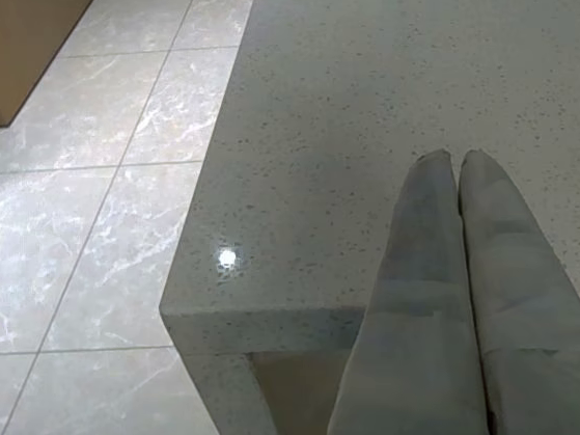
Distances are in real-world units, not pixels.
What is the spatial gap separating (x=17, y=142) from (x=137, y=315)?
0.852 meters

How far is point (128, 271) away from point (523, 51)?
1279mm

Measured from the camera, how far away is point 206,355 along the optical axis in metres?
0.405

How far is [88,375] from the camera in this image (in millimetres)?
1446

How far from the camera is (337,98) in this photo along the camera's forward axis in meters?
0.509

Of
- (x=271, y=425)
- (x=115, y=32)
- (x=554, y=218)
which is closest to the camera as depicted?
(x=554, y=218)

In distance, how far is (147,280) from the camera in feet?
5.296

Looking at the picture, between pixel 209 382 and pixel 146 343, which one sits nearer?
pixel 209 382

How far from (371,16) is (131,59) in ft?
6.398

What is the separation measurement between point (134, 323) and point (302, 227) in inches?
46.69

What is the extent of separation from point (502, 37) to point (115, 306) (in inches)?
48.11

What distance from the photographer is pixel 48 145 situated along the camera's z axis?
2.083 m

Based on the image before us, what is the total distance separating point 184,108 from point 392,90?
5.578 ft

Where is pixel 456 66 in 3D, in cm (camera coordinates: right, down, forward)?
(13.1, -11.9, 51.9)

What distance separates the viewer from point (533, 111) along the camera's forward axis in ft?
1.517

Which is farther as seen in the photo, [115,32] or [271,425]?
[115,32]

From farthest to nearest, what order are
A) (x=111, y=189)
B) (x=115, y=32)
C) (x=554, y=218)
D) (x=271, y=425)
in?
(x=115, y=32) → (x=111, y=189) → (x=271, y=425) → (x=554, y=218)

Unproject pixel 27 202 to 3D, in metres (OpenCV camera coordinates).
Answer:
(-0.678, -0.039, 1.892)

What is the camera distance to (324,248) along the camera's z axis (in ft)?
1.300

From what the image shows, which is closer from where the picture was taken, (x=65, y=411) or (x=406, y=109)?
(x=406, y=109)

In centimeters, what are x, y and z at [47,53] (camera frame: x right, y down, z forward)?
(-81.8, -56.4, 244.9)

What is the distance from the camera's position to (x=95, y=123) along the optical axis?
214.8cm

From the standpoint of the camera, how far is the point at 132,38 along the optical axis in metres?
2.533
